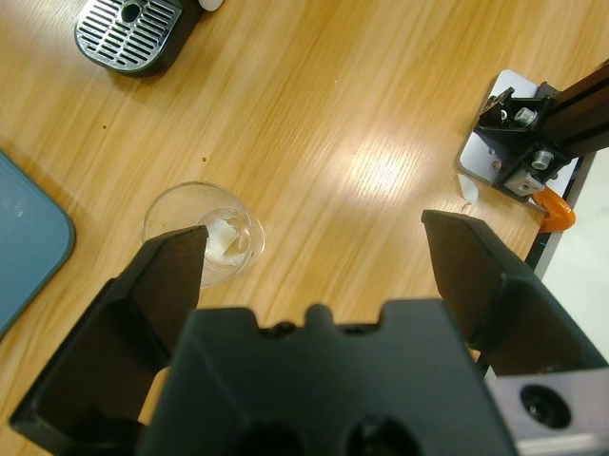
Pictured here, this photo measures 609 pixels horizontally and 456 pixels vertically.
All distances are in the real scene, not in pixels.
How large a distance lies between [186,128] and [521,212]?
1.114 feet

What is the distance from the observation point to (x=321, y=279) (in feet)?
0.899

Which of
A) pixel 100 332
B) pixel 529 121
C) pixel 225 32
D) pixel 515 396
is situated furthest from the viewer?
pixel 225 32

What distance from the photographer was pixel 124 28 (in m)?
0.244

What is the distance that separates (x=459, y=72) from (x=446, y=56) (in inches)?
0.80

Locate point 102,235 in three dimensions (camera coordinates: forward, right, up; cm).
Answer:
(26.5, -19.6, 1.1)

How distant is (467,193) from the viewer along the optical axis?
28.0 centimetres

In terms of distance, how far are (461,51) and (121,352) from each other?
0.366 m

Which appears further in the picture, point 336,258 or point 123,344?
point 336,258

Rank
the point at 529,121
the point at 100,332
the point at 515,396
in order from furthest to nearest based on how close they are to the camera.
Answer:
the point at 529,121 → the point at 100,332 → the point at 515,396

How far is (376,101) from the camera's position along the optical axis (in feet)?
0.910

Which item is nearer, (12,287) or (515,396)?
(515,396)

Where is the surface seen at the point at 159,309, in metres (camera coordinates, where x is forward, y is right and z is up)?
(0.085, -0.046, -0.019)

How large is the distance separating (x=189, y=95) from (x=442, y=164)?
0.255 meters

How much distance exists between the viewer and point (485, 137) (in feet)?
0.894

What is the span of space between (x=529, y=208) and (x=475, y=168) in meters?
0.071

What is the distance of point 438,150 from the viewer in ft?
0.917

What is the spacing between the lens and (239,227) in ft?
0.889

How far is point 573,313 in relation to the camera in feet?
0.932

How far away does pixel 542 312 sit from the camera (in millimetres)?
65

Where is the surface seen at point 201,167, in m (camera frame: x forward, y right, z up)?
(0.270, -0.105, 0.075)

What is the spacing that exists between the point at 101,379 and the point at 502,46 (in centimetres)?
40.5

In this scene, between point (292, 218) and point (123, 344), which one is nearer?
point (123, 344)
